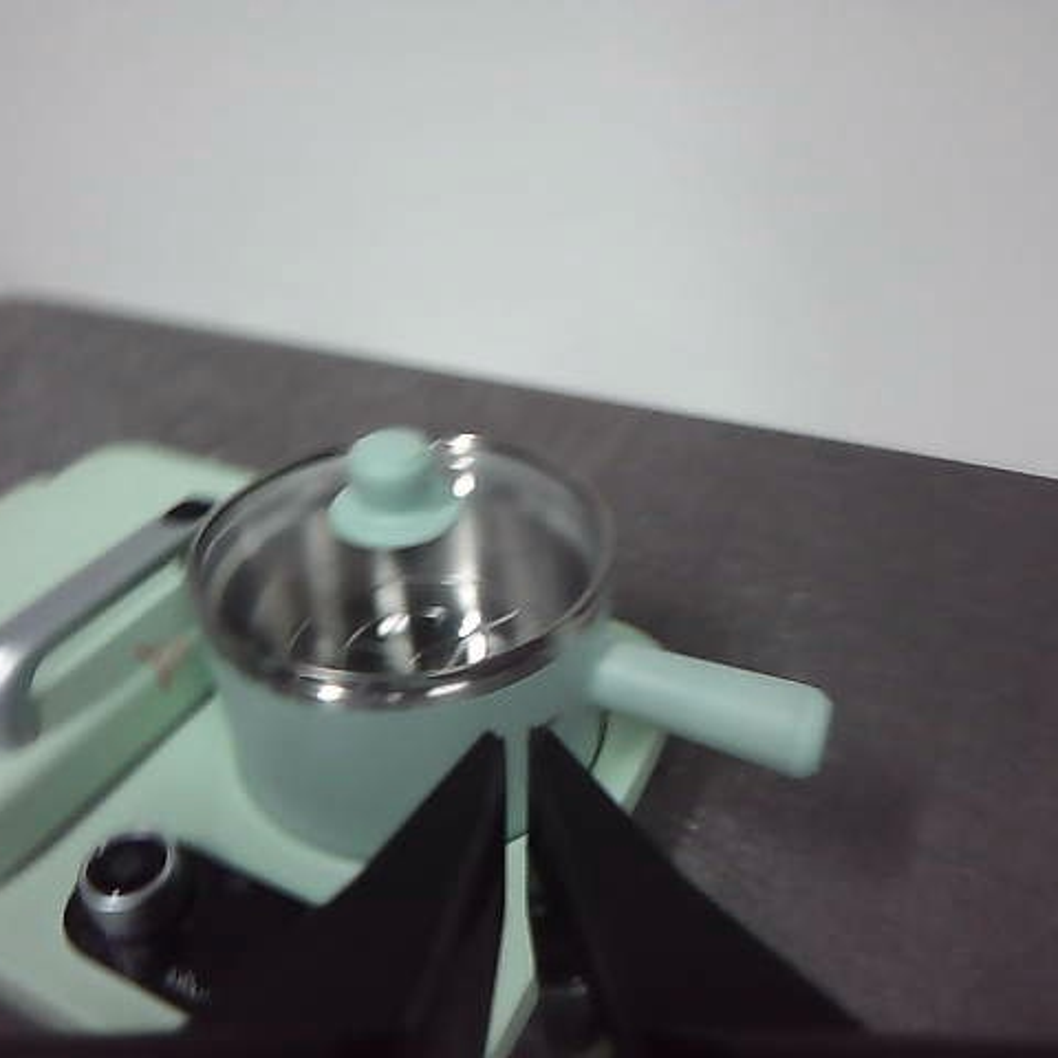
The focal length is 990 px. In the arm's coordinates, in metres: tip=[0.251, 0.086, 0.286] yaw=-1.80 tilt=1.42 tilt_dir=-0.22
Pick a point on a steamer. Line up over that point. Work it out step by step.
Steamer: pixel (369, 761)
Going straight down, the gripper lands: below the image
Error right in the image ≈ -0.055 m
Error up in the image ≈ 0.159 m
Image right, in the arm's axes = (cos(yaw), sin(yaw)) = (cos(-1.80), sin(-1.80)) = (-0.227, -0.974)
Image up, in the arm's axes = (-sin(yaw), cos(yaw)) = (0.974, -0.227)
Move = error right × image right + error up × image up = -0.055 × (-0.227, -0.974) + 0.159 × (0.974, -0.227) = (0.167, 0.017) m
Target = tip + move = (0.251, 0.086) + (0.167, 0.017) = (0.418, 0.103) m
Length of the move = √(0.167² + 0.017²) = 0.168 m
Already lined up (within 0.02 m)? 0.168 ≥ 0.02, so no
